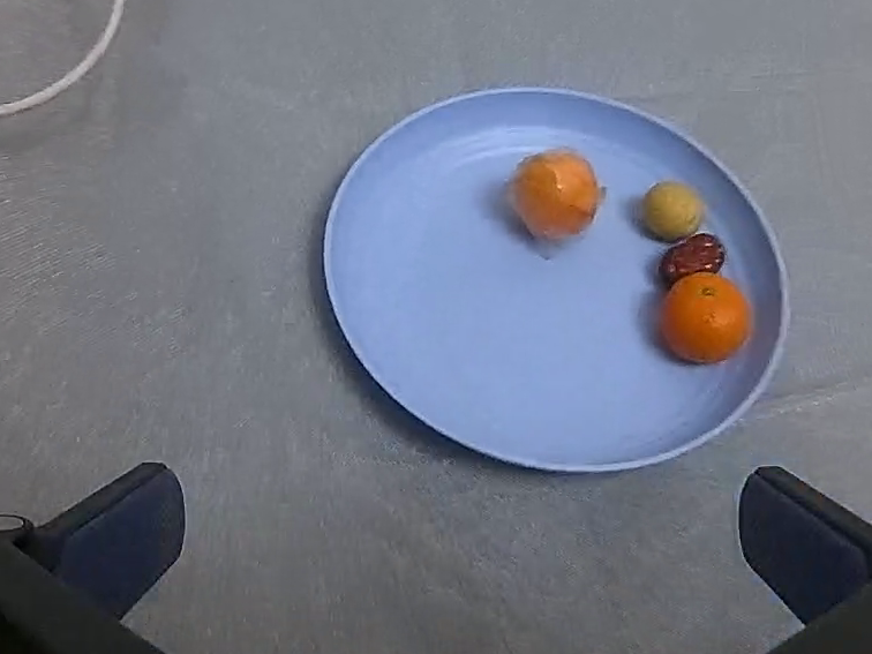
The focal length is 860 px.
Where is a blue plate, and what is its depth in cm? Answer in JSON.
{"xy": [401, 328], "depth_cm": 34.0}
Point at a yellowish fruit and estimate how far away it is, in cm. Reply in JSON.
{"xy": [670, 209], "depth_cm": 37.6}
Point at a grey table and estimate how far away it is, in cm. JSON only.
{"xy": [145, 212], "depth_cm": 30.5}
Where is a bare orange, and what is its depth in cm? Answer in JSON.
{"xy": [705, 318], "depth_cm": 33.5}
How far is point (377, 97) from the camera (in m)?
0.426
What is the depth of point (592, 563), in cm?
29.7
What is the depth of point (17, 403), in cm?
21.8
